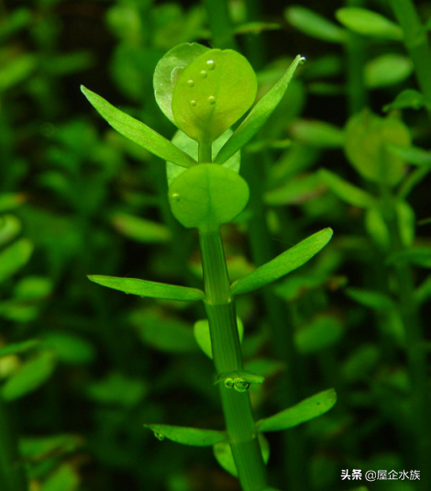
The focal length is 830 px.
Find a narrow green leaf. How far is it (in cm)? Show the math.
Position in the image: (149, 288)
Edges: (88, 278), (204, 296)
Size in pixels = √((204 - 88)² + (296 - 278)²) = 117 px
Real size ≈ 1.7 cm
Depth = focal length × real size / size in pixels = 830 × 1.7 / 117 = 12.1 cm
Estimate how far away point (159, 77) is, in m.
0.12
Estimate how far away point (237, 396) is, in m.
0.13
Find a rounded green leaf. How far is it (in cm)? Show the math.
Position in the image: (213, 94)
Edges: (185, 133), (241, 55)
Size in pixels = √((241 - 185)² + (133 - 55)²) = 96 px
Real size ≈ 1.3 cm
Depth = focal length × real size / size in pixels = 830 × 1.3 / 96 = 11.2 cm
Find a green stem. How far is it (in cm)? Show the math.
Position in the image: (230, 362)
Edges: (206, 230), (252, 489)
Size in pixels = √((252 - 206)² + (489 - 230)²) = 263 px
Real size ≈ 3.9 cm
Depth = focal length × real size / size in pixels = 830 × 3.9 / 263 = 12.3 cm
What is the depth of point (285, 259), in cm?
12.1
